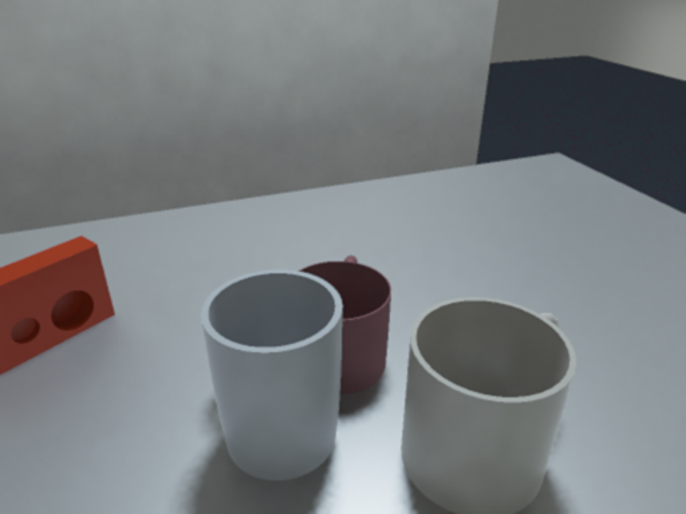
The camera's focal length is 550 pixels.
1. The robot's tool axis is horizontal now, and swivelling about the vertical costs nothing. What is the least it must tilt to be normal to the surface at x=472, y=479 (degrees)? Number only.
0
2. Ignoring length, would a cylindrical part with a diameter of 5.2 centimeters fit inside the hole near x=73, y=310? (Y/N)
N
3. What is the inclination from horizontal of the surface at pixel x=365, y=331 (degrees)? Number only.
90
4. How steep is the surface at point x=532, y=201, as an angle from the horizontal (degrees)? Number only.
0
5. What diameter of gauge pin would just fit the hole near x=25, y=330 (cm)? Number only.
2.0
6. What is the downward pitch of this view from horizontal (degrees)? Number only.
31
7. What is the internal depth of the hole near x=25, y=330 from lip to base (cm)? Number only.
0.7
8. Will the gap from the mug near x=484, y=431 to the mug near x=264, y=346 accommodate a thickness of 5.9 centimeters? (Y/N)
N
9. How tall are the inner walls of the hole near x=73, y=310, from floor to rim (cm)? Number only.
1.8
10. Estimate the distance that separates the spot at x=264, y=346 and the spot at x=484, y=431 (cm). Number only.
15.0
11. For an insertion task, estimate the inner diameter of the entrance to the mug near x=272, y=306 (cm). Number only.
6.9
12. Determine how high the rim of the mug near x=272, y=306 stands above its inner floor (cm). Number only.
9.1
